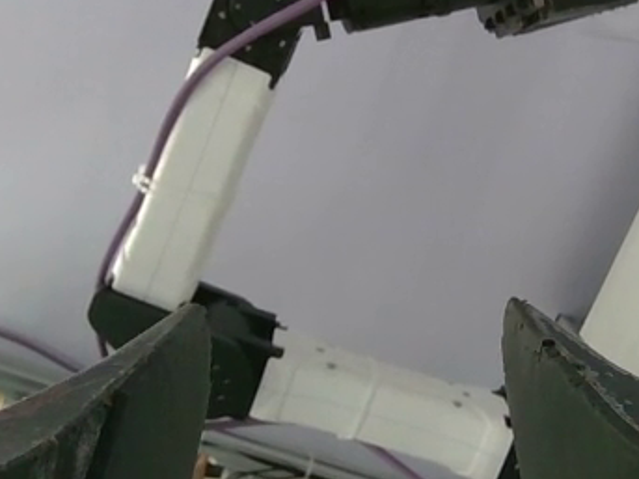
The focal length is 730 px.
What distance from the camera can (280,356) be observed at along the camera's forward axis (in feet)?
1.737

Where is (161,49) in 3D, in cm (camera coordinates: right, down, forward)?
(-16.8, -20.3, 78.9)

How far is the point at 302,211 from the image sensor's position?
0.841m

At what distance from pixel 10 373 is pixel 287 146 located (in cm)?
42.9

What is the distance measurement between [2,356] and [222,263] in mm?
291

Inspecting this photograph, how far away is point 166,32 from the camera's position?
0.784 meters

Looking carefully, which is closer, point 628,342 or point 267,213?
point 628,342

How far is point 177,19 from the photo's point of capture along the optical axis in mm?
779

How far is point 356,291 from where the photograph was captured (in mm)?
869

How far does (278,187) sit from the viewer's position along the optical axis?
2.733 feet

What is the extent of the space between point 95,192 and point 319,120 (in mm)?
265

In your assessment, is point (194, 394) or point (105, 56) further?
point (105, 56)

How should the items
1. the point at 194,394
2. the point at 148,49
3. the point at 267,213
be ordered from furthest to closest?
the point at 267,213 → the point at 148,49 → the point at 194,394

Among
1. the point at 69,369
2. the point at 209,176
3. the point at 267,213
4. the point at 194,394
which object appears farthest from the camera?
the point at 69,369

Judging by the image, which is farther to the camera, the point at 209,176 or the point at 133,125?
the point at 133,125

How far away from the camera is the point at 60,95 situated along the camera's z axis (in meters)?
0.807

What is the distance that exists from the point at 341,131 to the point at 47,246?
1.190 ft

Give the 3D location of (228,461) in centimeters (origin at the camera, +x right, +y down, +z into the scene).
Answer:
(-10.7, 26.2, 88.0)

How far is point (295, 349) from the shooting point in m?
0.545

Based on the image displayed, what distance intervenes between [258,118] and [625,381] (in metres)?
0.406

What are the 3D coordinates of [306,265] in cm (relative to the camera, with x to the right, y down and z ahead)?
(-1.4, 3.0, 86.0)

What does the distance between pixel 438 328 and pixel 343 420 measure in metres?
0.361

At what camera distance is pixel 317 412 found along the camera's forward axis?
540 mm
